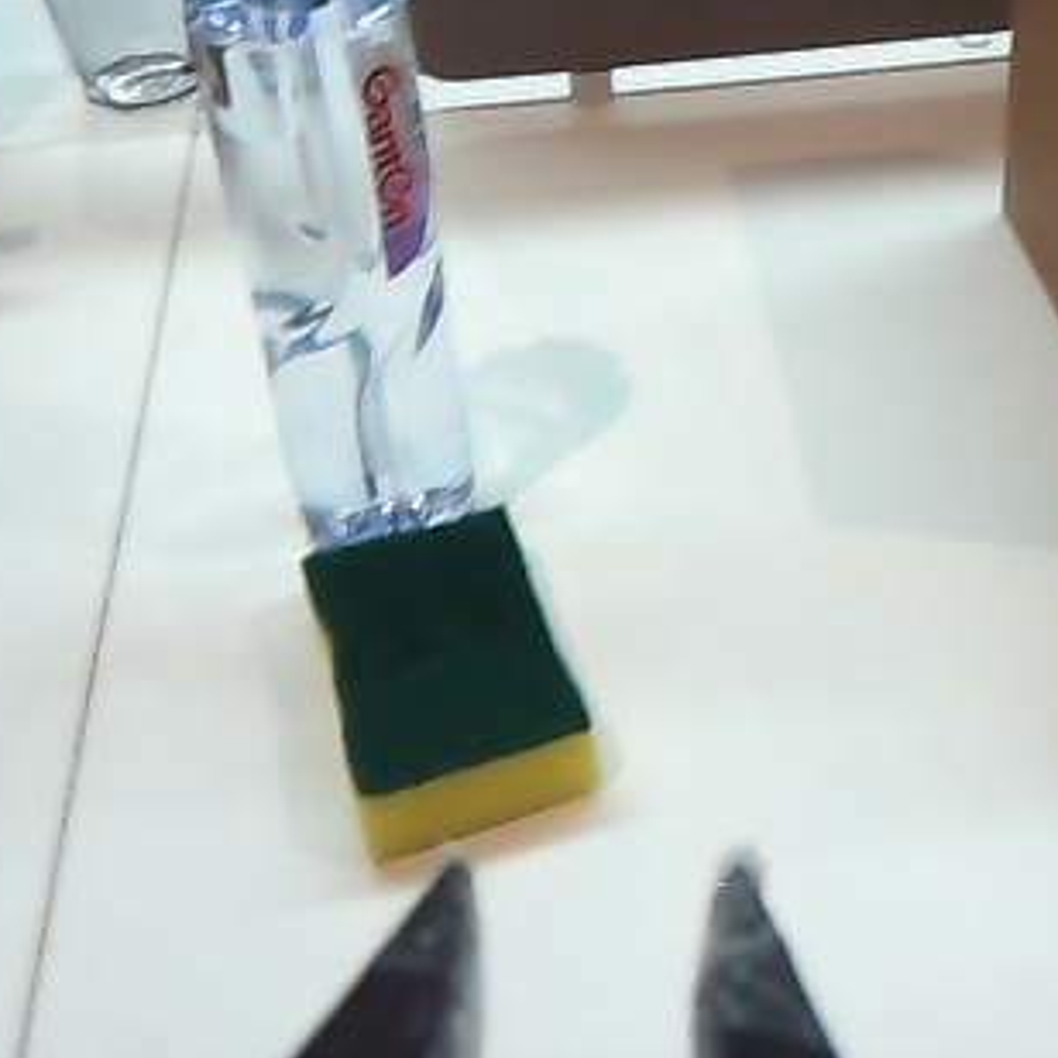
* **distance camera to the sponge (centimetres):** 46.4
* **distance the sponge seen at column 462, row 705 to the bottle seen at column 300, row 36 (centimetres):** 20.0
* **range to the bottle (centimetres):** 43.2
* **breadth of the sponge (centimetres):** 6.5
